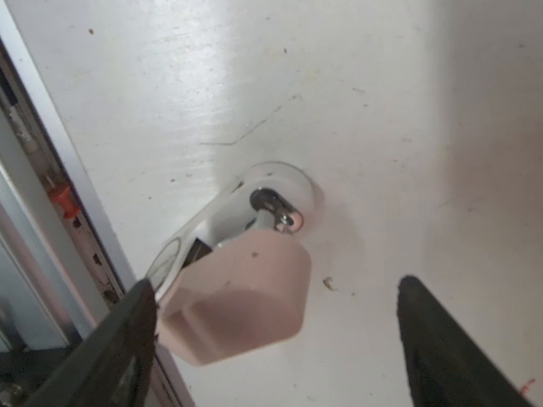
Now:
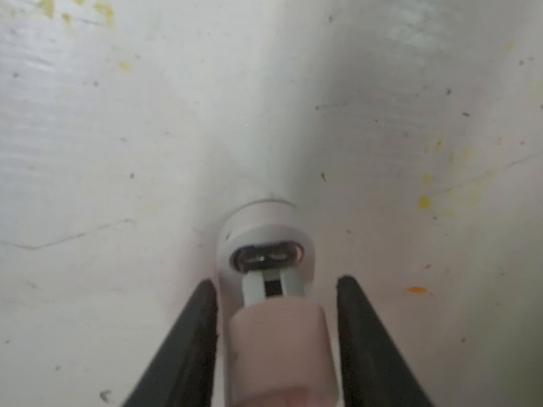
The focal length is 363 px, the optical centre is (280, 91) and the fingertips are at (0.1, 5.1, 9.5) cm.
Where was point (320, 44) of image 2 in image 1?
out of view
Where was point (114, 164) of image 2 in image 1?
[268, 44]
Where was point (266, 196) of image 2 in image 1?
[412, 32]
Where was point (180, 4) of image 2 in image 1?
out of view
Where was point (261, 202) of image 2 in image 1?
[408, 40]
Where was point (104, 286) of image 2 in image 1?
[295, 168]
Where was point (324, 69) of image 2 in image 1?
out of view
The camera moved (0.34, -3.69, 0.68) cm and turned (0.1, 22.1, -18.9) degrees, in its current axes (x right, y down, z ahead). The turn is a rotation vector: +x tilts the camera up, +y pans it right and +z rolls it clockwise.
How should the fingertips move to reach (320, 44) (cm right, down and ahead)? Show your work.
Match in image 1: out of view, so can't triangulate
Depth ≈ 8.7 cm
Right of the camera = (x - centre x) · depth / focal length = (320 - 280) · 8.7 / 363 = 1.0 cm
Down from the camera = (y - centre y) · depth / focal length = (44 - 91) · 8.7 / 363 = -1.1 cm
From the fingertips = (right, down, depth) - fingertips = (1.0, -1.1, 8.7) - (0.1, 5.1, 9.5) = (0.9, -6.2, -0.8) cm
Between the fingers? no
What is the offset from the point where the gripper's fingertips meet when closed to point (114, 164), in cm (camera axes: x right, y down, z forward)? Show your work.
Match in image 1: (268, 44)
Lens distortion: small
Without the rotation = (268, 44) rotated by (-0.1, -22.1, 18.9) degrees = (139, 15)
Disparity in y = 15 - 164 = -149 px
Pixels from centre = 15 - 91 = -76 px
Depth = (focal length · move down - pixels from centre · move ahead) / disparity = (363 · (-3.69) - (-76) · 0.68) / (-149) = (-1339.47 - (-51.68)) / (-149) = -1287.79 / (-149) = 8.6 cm
Right of the camera = (x - centre x) · depth / focal length = (114 - 280) · 8.6 / 363 = -3.9 cm
Down from the camera = (y - centre y) · depth / focal length = (164 - 91) · 8.6 / 363 = 1.7 cm
From the fingertips = (right, down, depth) - fingertips = (-3.9, 1.7, 8.6) - (0.1, 5.1, 9.5) = (-4.0, -3.4, -0.9) cm
Between the fingers? no
